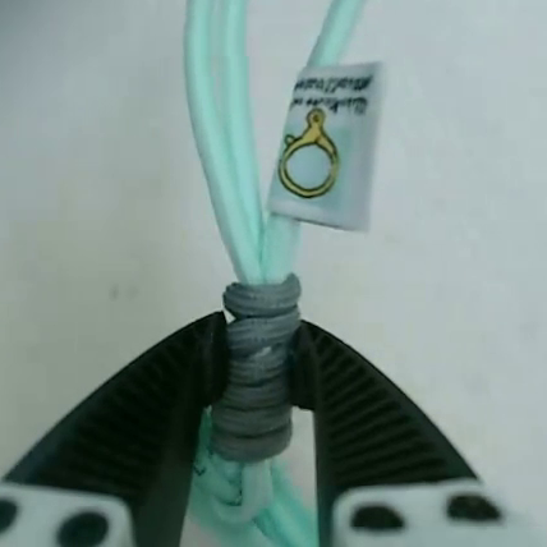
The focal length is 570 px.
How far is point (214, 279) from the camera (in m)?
0.25
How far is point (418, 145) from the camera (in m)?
0.23
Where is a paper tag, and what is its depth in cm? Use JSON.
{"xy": [322, 177], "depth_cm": 12.0}
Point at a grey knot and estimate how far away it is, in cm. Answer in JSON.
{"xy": [252, 413], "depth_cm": 12.9}
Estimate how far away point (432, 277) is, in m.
0.23
